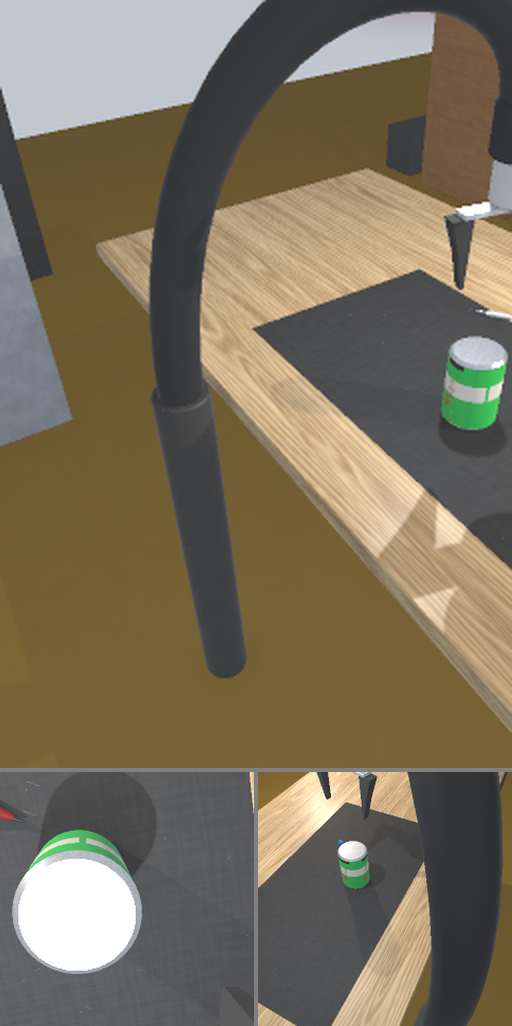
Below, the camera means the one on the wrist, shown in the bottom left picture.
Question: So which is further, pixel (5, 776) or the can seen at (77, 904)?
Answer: pixel (5, 776)

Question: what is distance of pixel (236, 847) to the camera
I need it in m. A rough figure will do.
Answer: 0.34 m

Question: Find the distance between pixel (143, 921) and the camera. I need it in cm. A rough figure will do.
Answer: 35 cm

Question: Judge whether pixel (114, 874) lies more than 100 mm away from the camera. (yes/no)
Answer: yes

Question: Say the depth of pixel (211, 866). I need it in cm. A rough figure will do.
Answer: 35 cm

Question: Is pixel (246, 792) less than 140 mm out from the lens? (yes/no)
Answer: no

